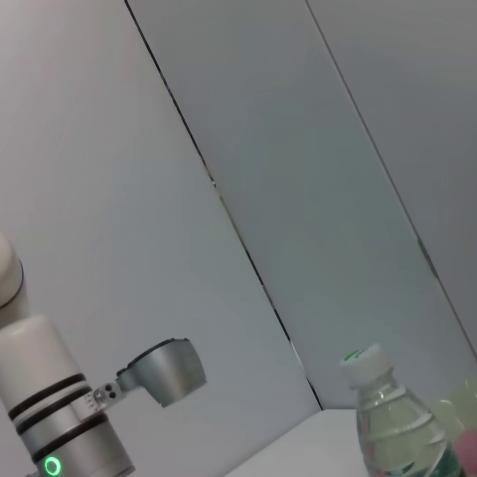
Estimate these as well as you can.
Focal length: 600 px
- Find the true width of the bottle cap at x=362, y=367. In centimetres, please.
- ~3.1 centimetres
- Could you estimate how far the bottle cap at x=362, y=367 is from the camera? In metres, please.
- ~0.397 metres
